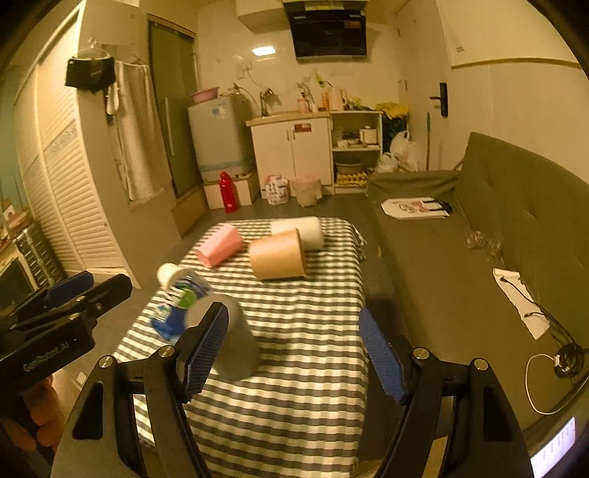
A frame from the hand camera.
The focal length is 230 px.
Length of the straight line joining the point at (402, 109) and the point at (457, 124), in m? Round it.
Answer: 0.9 metres
Length of the straight line joining the point at (316, 63) and the point at (365, 92), in m? Round it.
Answer: 0.6 metres
Length of the straight line joining the point at (313, 87) and the point at (218, 283), in m? Round it.
Answer: 2.3 metres
At what distance from the camera does the point at (218, 283) appear, in m? Round it.
Answer: 0.4 metres
